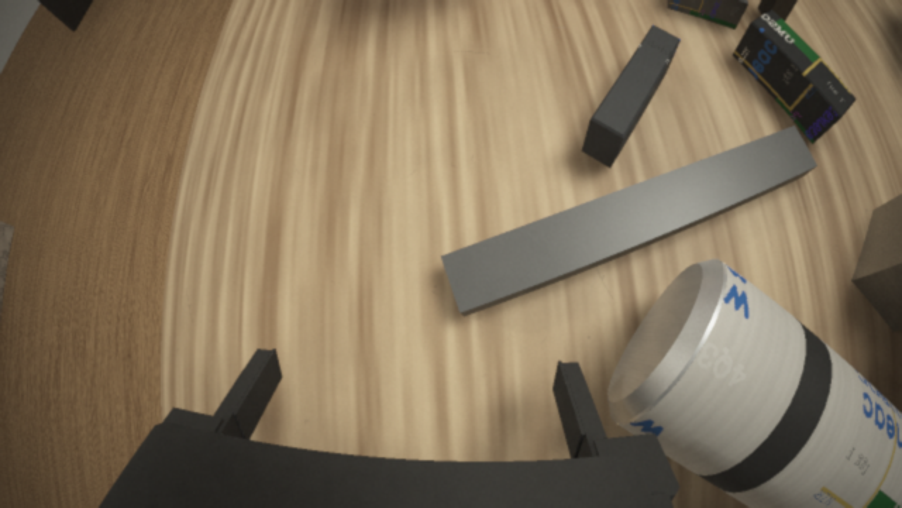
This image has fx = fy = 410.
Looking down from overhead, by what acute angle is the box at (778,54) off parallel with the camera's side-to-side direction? 57 deg.
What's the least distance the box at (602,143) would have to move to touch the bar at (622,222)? 0.5 in.
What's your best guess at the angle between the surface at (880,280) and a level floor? 90 deg.
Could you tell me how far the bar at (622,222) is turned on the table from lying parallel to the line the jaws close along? 20 deg.
